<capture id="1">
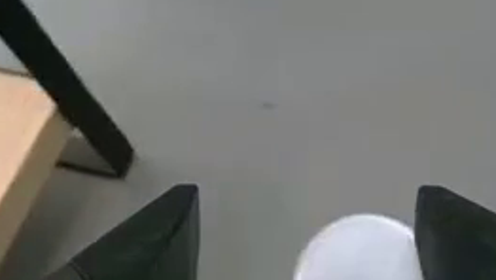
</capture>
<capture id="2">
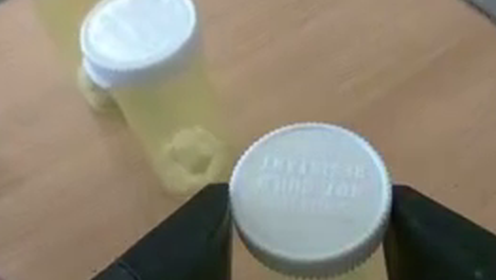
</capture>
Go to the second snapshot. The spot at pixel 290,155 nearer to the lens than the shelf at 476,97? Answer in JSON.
{"estimate": true}
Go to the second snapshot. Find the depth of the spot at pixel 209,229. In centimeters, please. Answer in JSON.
{"estimate_cm": 8.7}
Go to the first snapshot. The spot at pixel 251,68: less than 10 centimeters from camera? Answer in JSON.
{"estimate": false}
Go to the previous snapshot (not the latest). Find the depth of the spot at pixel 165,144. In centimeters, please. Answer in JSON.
{"estimate_cm": 21.8}
